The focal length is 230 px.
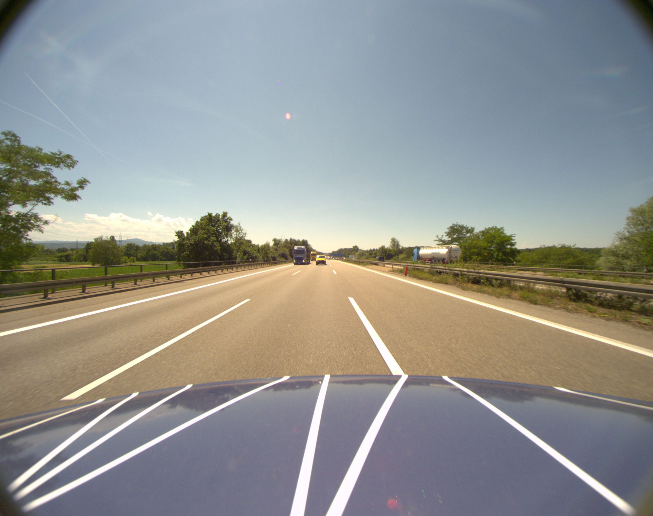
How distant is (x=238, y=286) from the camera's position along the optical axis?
1339cm

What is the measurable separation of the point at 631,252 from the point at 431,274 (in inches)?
1192

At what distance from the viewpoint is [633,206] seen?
28.6 metres

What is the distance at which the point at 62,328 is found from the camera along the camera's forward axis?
5.66 meters

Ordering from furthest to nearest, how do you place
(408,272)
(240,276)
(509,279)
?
1. (240,276)
2. (408,272)
3. (509,279)

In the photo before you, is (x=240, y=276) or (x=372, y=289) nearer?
(x=372, y=289)

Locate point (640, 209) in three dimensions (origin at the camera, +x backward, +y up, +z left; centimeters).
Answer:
(-2655, 589, -3624)

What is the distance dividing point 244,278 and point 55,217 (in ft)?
39.9

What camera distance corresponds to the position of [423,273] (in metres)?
16.1

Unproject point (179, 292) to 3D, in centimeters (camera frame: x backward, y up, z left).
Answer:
(-1143, -159, 740)

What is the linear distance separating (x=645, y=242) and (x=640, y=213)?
5402mm

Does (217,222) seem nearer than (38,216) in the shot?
No

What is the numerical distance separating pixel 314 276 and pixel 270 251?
48.4 metres

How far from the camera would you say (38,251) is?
12.8m

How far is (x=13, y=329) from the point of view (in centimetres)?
567

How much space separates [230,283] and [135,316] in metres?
8.33

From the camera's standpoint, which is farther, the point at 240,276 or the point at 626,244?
the point at 626,244

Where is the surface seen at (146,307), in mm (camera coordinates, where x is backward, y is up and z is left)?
(-8158, -1650, 6439)

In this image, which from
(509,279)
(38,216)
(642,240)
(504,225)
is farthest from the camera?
(504,225)

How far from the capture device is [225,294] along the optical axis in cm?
1078

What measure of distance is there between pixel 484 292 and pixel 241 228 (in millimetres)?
48475

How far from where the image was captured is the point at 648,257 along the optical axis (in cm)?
2677

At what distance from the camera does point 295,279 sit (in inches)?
657
